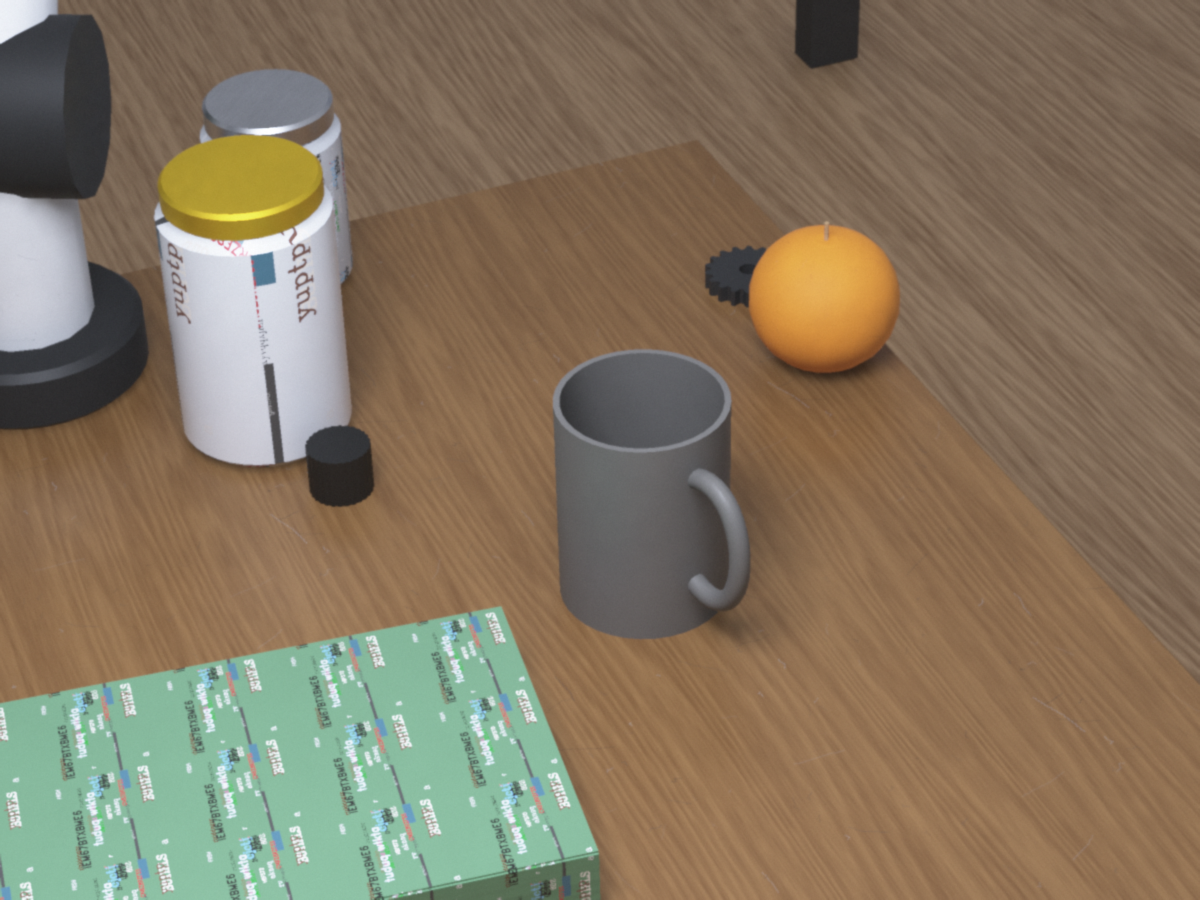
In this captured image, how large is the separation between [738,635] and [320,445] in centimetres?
23.9

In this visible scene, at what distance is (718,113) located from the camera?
11.407 ft

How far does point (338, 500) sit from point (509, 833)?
0.938ft

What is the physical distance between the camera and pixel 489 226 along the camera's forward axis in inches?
62.33

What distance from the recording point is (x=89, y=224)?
3.290m

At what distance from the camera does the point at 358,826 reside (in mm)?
1137

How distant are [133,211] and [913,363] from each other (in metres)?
0.981

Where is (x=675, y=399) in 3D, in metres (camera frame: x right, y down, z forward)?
(0.036, -0.024, 1.292)

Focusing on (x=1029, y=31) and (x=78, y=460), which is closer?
(x=78, y=460)

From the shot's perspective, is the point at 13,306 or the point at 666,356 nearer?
the point at 666,356

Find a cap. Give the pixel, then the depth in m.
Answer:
(339, 466), 1.355 m

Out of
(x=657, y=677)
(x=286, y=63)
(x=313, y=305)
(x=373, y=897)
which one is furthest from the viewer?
(x=286, y=63)

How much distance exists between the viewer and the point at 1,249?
1389mm

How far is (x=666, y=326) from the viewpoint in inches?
58.85

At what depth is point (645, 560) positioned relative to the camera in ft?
4.113

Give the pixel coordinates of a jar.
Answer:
(252,298)

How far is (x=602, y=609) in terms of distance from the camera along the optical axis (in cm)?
127.8

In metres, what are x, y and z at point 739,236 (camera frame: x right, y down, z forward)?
(0.080, -0.123, 1.569)

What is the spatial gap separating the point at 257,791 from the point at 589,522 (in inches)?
8.01
